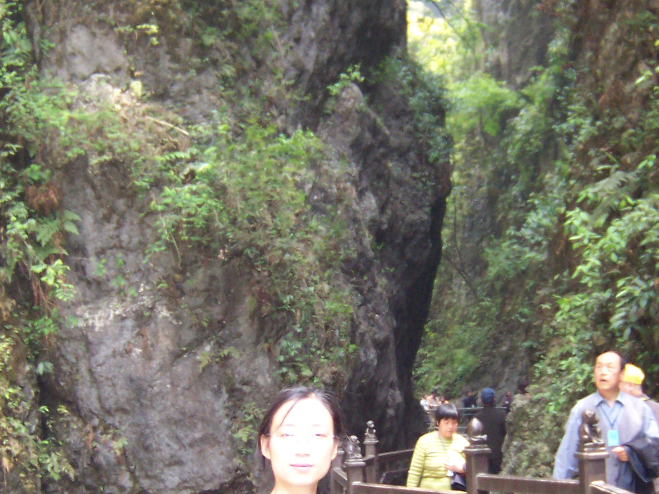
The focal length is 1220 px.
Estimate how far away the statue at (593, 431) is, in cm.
658.0
